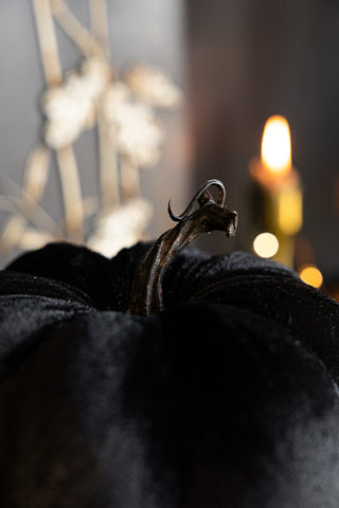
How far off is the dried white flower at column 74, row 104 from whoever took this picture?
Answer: about 555 millimeters
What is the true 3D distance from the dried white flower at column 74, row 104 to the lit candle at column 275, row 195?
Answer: about 147 millimeters
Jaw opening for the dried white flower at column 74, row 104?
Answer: about 35 millimeters
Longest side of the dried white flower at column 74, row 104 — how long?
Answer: about 66 millimeters
